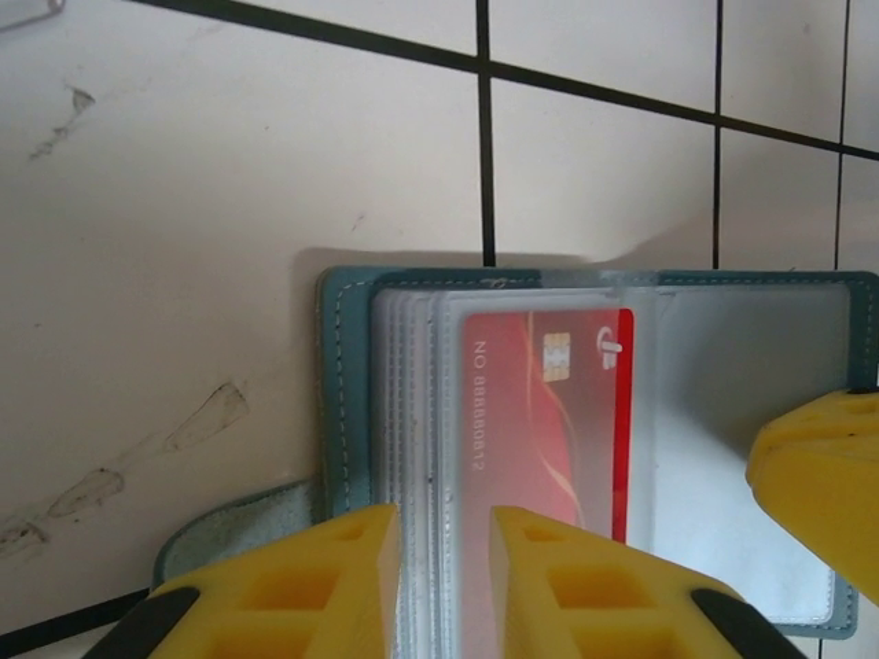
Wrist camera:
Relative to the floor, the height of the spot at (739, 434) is 1.0 inches.
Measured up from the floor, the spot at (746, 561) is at 1.1 inches.
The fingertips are 1.0 inches off the floor.
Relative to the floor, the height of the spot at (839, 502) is 2.3 inches.
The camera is 4.0 inches above the floor.
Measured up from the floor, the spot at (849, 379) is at 1.7 inches.
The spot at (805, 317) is 1.4 inches above the floor.
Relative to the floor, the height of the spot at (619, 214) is 0.0 inches.
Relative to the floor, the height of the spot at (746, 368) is 1.0 inches.
